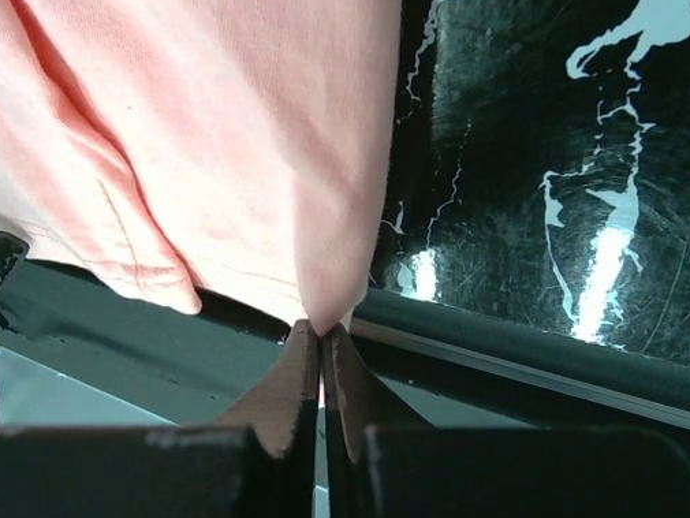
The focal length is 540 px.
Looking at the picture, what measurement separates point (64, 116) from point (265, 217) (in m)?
0.062

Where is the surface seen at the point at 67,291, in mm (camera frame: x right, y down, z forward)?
(-137, 16, 258)

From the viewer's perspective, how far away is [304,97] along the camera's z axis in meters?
0.109

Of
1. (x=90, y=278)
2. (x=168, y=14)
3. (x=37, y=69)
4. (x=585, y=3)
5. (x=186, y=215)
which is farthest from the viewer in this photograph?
(x=90, y=278)

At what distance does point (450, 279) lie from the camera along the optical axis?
14.0 centimetres

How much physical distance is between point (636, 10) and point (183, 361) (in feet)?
0.739

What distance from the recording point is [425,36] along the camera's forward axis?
10.0 centimetres

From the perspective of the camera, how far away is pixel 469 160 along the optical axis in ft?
0.374

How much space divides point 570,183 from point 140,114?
10.3cm

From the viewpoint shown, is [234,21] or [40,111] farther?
[40,111]

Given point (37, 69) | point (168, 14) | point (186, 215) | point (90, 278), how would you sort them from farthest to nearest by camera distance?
point (90, 278) → point (186, 215) → point (37, 69) → point (168, 14)

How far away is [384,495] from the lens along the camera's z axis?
3.2cm

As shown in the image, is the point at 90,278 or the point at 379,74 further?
the point at 90,278

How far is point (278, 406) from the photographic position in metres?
0.087

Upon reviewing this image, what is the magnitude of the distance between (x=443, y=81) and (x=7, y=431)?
0.094 meters

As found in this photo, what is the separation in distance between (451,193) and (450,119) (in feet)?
0.060

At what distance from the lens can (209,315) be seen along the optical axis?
0.213 meters

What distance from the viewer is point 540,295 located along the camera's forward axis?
0.429ft

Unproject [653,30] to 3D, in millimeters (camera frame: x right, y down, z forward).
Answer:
(48, -35, 84)

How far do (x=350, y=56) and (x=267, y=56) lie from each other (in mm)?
18

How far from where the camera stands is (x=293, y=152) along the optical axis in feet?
0.390

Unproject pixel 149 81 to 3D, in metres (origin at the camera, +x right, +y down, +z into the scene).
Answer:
(-0.047, -0.042, 0.126)
